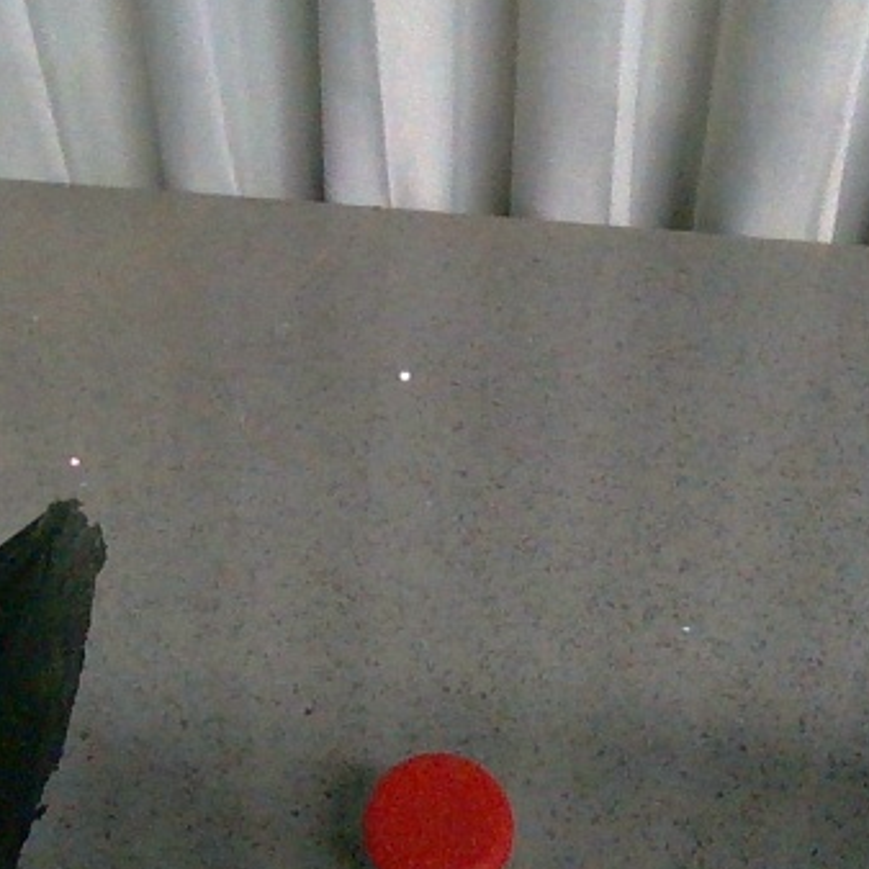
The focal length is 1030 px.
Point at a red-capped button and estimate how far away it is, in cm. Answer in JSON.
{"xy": [440, 826], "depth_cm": 25.5}
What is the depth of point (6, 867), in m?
0.086
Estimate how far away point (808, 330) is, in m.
0.600
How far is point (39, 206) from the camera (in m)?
0.742
